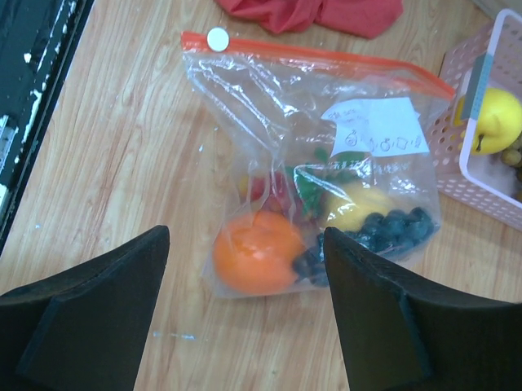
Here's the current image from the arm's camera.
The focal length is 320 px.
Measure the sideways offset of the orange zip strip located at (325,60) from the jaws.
Around 5.8 cm right.
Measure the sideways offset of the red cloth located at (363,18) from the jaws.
Around 13.0 cm right.
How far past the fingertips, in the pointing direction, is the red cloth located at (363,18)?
Roughly 31.8 cm.
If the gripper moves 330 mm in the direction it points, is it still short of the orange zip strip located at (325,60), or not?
No
